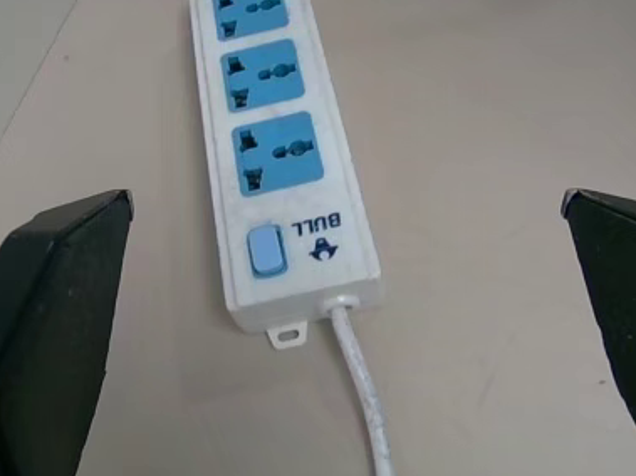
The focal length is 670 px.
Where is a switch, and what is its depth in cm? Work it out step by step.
Location: (262, 240)
Opposite edges: (261, 227), (271, 275)
Span in the image = sqrt((271 - 261)^2 + (275 - 227)^2) = 49 px
Actual span: about 1.8 cm
Distance from the camera = focal length * actual span / span in the image = 670 * 1.8 / 49 = 24.6 cm
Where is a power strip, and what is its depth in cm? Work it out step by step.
Location: (296, 248)
Opposite edges: (208, 171), (345, 136)
Span in the image = sqrt((345 - 208)^2 + (171 - 136)^2) = 141 px
Actual span: about 5.6 cm
Distance from the camera = focal length * actual span / span in the image = 670 * 5.6 / 141 = 26.6 cm
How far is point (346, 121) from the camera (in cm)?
30.6
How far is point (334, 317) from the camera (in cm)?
24.8
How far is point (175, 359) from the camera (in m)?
0.264
